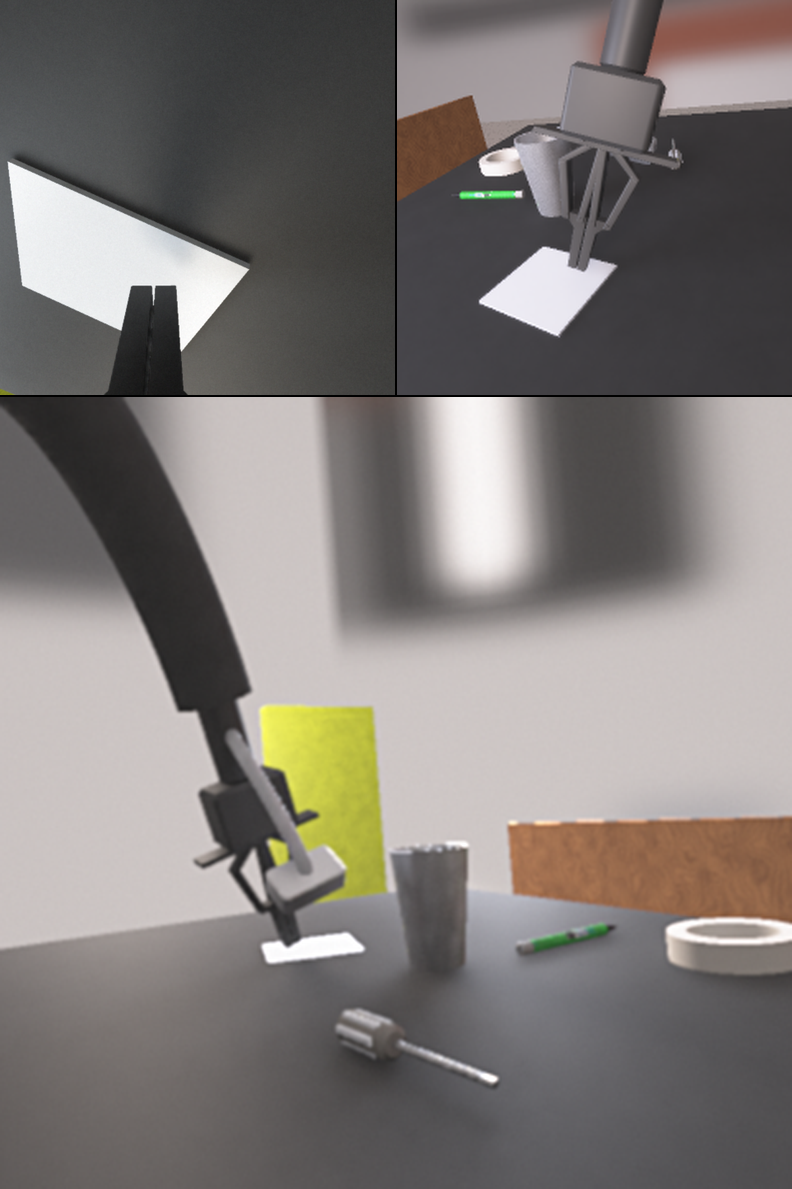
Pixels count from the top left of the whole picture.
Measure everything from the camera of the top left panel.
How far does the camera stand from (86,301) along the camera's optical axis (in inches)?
7.36

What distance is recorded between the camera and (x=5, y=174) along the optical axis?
136 mm

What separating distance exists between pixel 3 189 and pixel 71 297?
0.252 ft

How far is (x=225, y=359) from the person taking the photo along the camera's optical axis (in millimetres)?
191

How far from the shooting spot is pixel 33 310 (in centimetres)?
22.5

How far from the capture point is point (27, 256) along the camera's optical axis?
0.565 ft

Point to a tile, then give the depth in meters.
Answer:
(110, 253), 0.149 meters

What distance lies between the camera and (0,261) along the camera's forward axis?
19.1cm

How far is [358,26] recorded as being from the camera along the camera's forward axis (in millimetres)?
73

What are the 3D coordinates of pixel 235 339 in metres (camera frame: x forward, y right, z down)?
(0.173, 0.019, 0.072)

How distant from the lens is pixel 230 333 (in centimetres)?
17.0

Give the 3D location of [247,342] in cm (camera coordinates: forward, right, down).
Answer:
(17.2, 2.5, 7.3)
